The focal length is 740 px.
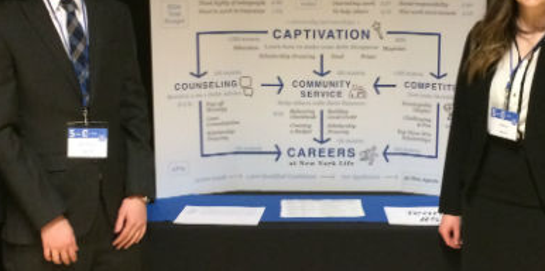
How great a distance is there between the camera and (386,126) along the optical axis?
2836 millimetres

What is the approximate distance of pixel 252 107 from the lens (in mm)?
2850

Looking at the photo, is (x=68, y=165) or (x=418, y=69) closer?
(x=68, y=165)

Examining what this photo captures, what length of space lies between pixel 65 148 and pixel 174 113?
73 cm

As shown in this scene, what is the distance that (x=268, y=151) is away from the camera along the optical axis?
2.88 m

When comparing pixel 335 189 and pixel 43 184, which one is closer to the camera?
pixel 43 184

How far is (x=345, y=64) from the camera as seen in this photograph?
2.80m

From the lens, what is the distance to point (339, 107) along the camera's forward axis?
283 centimetres

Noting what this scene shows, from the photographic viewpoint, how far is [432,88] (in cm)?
276

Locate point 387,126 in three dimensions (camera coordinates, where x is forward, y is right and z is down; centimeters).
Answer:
(284, 45, -4)

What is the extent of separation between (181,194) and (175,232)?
0.35 metres

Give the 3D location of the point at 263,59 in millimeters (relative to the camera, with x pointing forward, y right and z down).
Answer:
(2816, -35, -289)

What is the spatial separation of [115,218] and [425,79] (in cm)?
127

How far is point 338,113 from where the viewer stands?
112 inches

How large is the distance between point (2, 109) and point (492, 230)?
142 cm

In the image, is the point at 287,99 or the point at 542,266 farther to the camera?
the point at 287,99

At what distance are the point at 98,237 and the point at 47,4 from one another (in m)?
0.70

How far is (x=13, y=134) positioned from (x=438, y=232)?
1.38m

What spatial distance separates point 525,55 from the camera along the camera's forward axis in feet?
6.71

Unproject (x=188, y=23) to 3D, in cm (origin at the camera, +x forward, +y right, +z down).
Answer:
(276, -32, -42)

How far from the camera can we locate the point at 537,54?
2.02m
